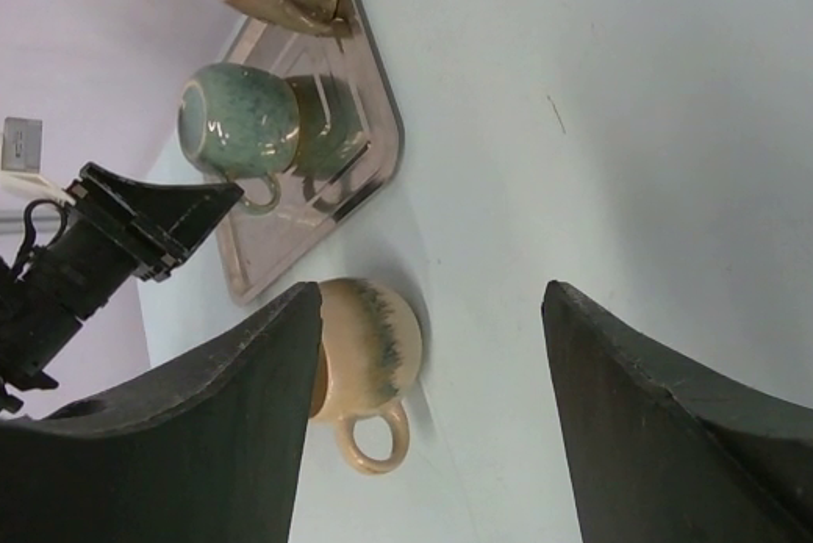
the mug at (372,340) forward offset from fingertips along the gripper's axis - 11.5 centimetres
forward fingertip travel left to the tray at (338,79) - 34.3 centimetres
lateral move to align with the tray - Left: 8.3 centimetres
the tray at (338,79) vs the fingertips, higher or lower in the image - Higher
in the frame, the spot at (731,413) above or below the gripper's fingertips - Below
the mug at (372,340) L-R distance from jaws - Left: 4.1 centimetres
